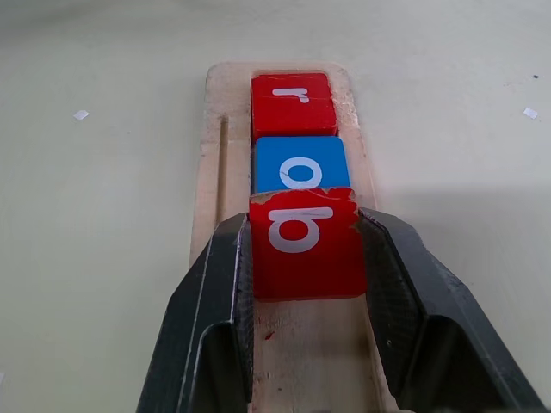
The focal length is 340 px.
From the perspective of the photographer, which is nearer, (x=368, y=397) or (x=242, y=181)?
(x=368, y=397)

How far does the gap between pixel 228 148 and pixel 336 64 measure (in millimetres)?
70

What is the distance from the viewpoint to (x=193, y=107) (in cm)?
14.1

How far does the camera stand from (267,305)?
9.8 centimetres

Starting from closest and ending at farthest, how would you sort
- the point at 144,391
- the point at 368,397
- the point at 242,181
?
the point at 144,391
the point at 368,397
the point at 242,181

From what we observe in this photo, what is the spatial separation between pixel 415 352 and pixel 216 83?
0.408 ft

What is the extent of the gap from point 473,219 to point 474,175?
20 mm

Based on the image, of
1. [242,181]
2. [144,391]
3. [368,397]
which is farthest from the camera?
[242,181]

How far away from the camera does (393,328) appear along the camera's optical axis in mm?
69

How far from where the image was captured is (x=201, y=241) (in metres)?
0.11

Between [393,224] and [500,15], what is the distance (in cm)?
16.6

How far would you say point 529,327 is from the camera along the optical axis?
98 millimetres

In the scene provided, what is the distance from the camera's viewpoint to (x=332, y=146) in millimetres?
119

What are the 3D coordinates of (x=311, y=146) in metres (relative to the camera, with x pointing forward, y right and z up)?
(0.119, 0.014, 0.021)

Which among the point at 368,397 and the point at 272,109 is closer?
the point at 368,397

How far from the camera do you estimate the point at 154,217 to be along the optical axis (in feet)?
0.38

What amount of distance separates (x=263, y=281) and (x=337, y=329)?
2.5cm

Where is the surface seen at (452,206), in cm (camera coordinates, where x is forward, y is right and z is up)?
(11.9, 6.4, 0.0)

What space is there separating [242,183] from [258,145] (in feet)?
0.05

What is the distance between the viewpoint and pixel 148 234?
0.11 metres

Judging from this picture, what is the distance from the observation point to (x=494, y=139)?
0.443 feet

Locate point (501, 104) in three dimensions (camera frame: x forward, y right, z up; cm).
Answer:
(14.5, 9.9, 4.4)
